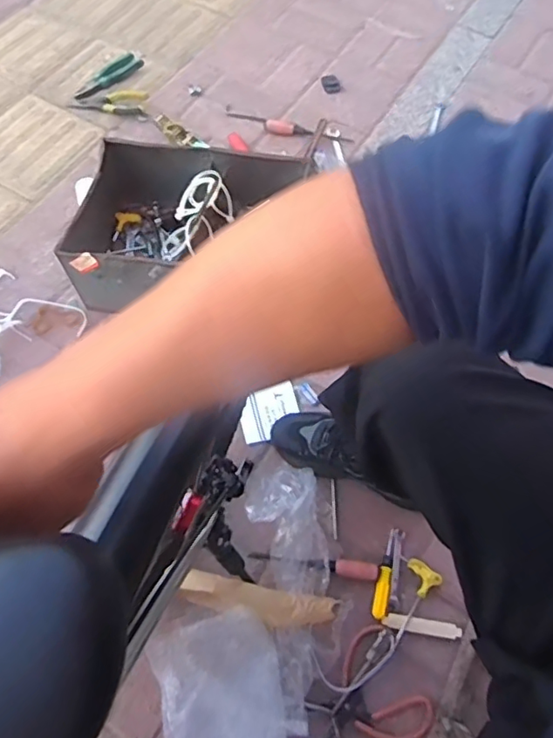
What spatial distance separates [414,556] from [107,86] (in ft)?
3.969

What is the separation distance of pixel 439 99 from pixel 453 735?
126.6 cm

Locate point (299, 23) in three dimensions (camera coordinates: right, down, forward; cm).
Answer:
(5.9, -88.8, 142.8)

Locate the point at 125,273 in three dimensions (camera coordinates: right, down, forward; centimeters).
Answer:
(-25.3, -15.9, 92.8)

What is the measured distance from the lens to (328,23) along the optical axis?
1.424 m

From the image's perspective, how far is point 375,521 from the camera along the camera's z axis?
0.897m

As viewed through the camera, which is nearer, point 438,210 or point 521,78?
point 438,210

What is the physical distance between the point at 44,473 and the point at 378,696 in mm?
720

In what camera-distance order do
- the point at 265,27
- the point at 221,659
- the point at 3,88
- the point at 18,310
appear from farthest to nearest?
1. the point at 265,27
2. the point at 3,88
3. the point at 18,310
4. the point at 221,659

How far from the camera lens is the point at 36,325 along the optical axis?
1030 mm

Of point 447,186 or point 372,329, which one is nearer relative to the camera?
point 447,186

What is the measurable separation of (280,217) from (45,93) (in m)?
1.305

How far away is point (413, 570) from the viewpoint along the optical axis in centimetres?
85.1

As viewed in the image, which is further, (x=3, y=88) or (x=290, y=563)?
(x=3, y=88)

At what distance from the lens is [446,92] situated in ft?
4.300

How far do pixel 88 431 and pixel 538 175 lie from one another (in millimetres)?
211

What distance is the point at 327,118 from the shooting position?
4.243 ft

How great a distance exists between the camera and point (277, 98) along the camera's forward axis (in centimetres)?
131.6

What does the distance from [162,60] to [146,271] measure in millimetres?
735

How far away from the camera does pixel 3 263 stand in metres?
1.087

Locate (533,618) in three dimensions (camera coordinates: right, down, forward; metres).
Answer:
(0.213, 0.207, 0.461)

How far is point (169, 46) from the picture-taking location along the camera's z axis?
4.515 feet

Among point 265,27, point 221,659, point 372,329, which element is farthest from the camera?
point 265,27
